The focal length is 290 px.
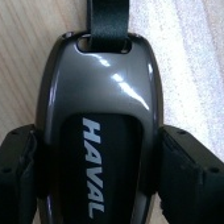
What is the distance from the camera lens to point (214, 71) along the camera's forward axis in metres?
0.109

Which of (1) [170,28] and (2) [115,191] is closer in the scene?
(2) [115,191]

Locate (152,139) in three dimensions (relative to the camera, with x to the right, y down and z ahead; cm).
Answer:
(1.0, 0.7, 7.9)

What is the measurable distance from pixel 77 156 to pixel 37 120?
15mm

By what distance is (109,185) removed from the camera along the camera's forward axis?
8.1 centimetres

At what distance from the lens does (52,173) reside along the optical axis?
3.02 inches

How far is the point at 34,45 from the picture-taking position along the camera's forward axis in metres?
0.099

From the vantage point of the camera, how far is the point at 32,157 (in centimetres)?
7.4

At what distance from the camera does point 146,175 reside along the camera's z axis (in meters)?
0.081

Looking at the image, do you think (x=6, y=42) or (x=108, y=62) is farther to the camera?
(x=6, y=42)

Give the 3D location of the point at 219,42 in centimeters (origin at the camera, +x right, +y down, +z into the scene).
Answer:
(3.7, -2.4, 10.7)

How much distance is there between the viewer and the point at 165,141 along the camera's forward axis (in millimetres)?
82

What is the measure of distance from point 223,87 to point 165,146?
1.74 inches

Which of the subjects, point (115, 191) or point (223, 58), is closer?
point (115, 191)

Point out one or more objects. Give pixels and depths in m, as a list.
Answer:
- car key fob (98, 170): 0.079 m

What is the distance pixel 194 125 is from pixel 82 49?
59mm

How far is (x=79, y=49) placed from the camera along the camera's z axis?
2.86 inches
